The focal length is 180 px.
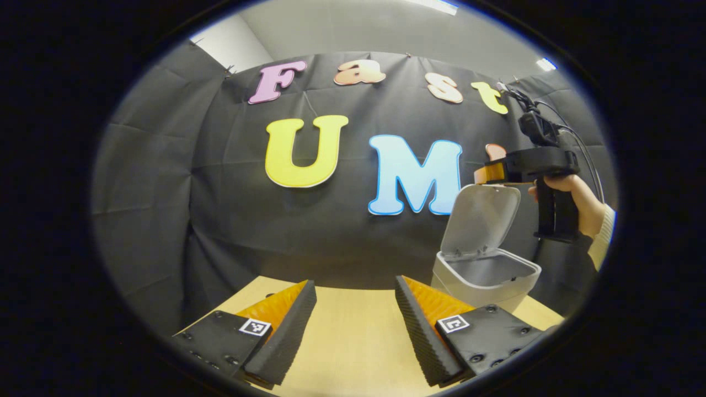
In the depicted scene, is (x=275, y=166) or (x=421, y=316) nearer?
(x=421, y=316)

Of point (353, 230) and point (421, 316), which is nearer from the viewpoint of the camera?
point (421, 316)

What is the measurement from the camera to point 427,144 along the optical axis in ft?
2.148

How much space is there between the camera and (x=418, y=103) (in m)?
0.642

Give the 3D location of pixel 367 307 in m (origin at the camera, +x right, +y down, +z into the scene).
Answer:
(0.057, 0.446, 0.558)

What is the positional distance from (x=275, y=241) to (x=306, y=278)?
22.8cm

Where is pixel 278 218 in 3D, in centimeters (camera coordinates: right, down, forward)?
(-30.2, 6.6, 67.7)

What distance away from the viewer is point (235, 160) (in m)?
0.662

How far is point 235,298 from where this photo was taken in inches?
19.41

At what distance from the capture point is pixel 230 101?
64.6cm

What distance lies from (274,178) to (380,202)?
0.438 metres

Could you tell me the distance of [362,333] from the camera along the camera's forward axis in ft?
1.339

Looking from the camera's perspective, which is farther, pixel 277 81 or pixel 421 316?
pixel 277 81

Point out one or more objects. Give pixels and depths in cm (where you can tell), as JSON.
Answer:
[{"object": "white desktop bin", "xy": [485, 279]}, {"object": "light wooden table", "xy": [353, 336], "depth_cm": 39.1}]

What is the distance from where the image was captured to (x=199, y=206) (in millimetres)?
678

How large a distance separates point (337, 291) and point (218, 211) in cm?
70.2

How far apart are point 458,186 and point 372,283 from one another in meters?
0.592

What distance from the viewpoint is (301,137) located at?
0.660 metres
